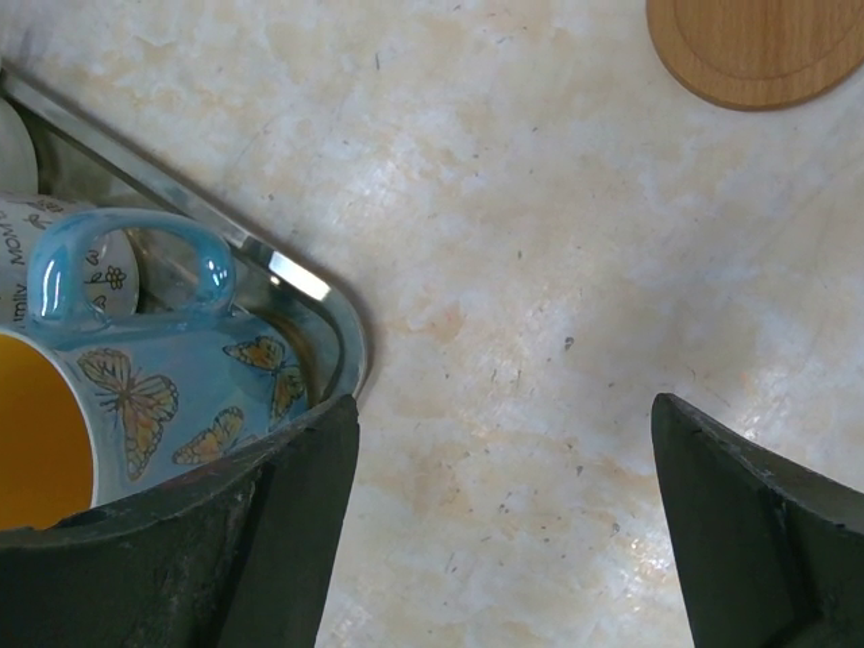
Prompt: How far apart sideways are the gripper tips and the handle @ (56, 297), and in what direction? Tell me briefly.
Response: 15.2 centimeters to the left, approximately.

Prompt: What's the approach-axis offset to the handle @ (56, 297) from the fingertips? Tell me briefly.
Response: That'd be 5.3 centimeters.

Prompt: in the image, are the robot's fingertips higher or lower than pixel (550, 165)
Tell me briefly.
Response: In the image, the robot's fingertips appear lower than pixel (550, 165).

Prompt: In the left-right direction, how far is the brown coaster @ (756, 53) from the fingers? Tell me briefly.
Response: About 9.5 centimeters to the right.

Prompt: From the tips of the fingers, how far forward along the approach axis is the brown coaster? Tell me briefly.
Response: Estimated 14.3 centimeters.

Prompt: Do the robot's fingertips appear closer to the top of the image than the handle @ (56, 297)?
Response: No.

